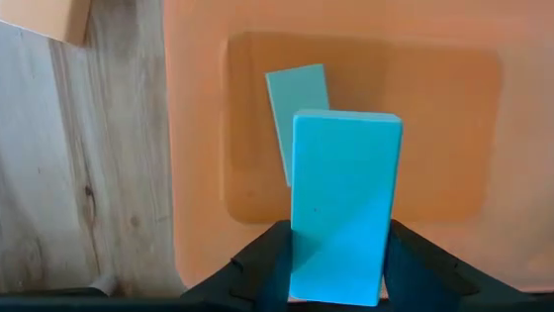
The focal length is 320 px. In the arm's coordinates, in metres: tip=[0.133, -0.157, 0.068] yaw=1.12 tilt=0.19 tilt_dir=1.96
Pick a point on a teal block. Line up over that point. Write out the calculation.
Teal block: at (342, 202)
Where the gripper would land: (338, 237)
Error right in the picture ≈ -0.002 m
Error up in the picture ≈ 0.017 m
Picture right, in the arm's axes = (cos(yaw), sin(yaw)) = (cos(1.12), sin(1.12)) = (0.436, 0.900)
Picture up, in the arm's axes = (-sin(yaw), cos(yaw)) = (-0.900, 0.436)
Move = error right * picture right + error up * picture up = -0.002 * (0.436, 0.900) + 0.017 * (-0.900, 0.436) = (-0.016, 0.006) m
New position = tip + move = (0.133, -0.157) + (-0.016, 0.006) = (0.117, -0.151) m
Length of the move = sqrt((-0.016)^2 + 0.006^2) = 0.017 m
Lined up already (within 0.02 m)? 0.017 < 0.02, so yes
